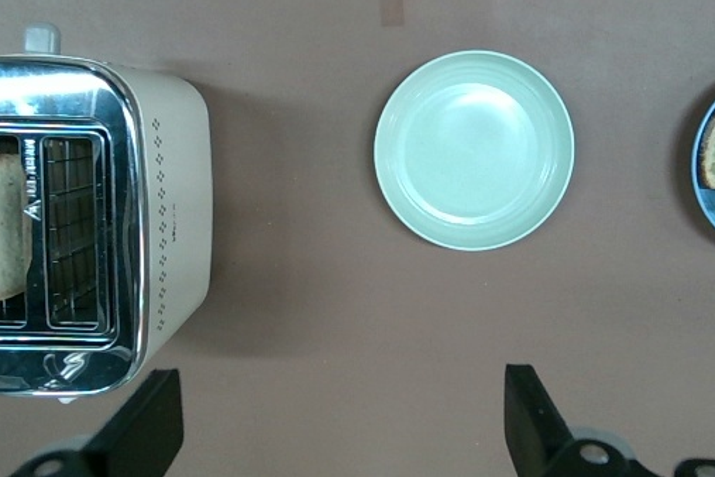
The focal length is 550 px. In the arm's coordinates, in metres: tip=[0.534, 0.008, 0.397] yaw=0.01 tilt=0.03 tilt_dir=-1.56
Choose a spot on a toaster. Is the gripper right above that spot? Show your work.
Toaster: pixel (112, 139)
Going straight down, the gripper lands at: (371, 186)
Offset right in the picture ≈ -0.175 m
Offset up in the picture ≈ 0.064 m
Picture right, in the arm's axes = (cos(yaw), sin(yaw)) = (cos(0.01), sin(0.01)) = (1.000, 0.010)
Picture up, in the arm's axes = (-sin(yaw), cos(yaw)) = (-0.010, 1.000)
Move = offset right × picture right + offset up × picture up = -0.175 × (1.000, 0.010) + 0.064 × (-0.010, 1.000) = (-0.176, 0.062) m
Target = tip + move = (0.534, 0.008) + (-0.176, 0.062) = (0.358, 0.070) m
Length of the move = √((-0.176)² + 0.062²) = 0.187 m
Lined up (within 0.02 m)? 0.187 ≥ 0.02, so no
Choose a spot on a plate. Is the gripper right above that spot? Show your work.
Plate: pixel (475, 131)
Going straight down, the gripper lands at: (371, 186)
Offset right in the picture ≈ 0.109 m
Offset up in the picture ≈ 0.055 m
Picture right, in the arm's axes = (cos(yaw), sin(yaw)) = (cos(0.01), sin(0.01)) = (1.000, 0.010)
Picture up, in the arm's axes = (-sin(yaw), cos(yaw)) = (-0.010, 1.000)
Move = offset right × picture right + offset up × picture up = 0.109 × (1.000, 0.010) + 0.055 × (-0.010, 1.000) = (0.108, 0.056) m
Target = tip + move = (0.534, 0.008) + (0.108, 0.056) = (0.642, 0.064) m
Length of the move = √(0.108² + 0.056²) = 0.122 m
Lined up (within 0.02 m)? 0.122 ≥ 0.02, so no
